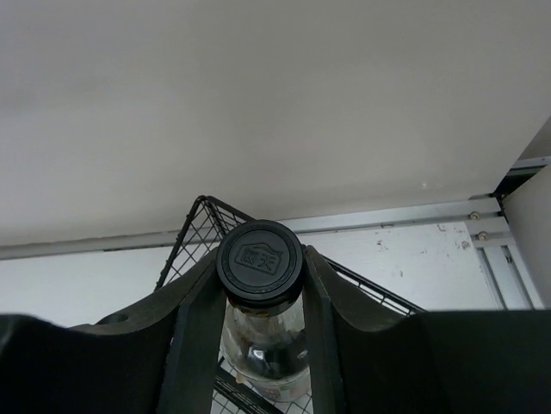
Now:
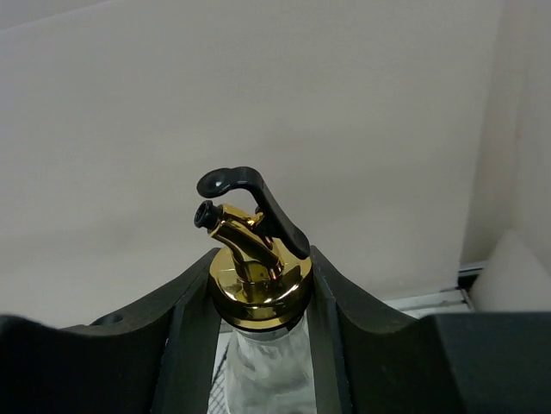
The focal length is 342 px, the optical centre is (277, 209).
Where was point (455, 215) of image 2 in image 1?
out of view
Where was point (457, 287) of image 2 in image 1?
[492, 194]
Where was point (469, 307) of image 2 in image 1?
[507, 221]
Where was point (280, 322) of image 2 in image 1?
moved
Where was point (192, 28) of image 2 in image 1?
out of view
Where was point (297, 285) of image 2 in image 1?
moved
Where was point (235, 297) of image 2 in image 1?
moved
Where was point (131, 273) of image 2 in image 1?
out of view
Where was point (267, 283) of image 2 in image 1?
moved
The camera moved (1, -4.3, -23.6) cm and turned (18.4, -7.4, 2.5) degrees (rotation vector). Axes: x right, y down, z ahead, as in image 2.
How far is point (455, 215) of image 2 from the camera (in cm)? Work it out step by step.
In image 1: out of view, so can't triangulate
Depth by eye ≈ 52.6 cm
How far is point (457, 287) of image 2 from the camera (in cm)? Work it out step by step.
In image 1: (492, 194)
Lens distortion: small
With the camera's turn undone = (492, 194) rotated by (-18.4, 7.4, -2.5) degrees = (571, 299)
Parallax in x = 571 − 457 = 114 px
Pixels from centre = 571 − 277 = 294 px
Depth = (focal length × move right − pixels from centre × move ahead) / parallax = (342 × 1 − 294 × (-23.6)) / 114 = (342 − (-6938.4)) / 114 = 7280.4 / 114 = 63.9 cm
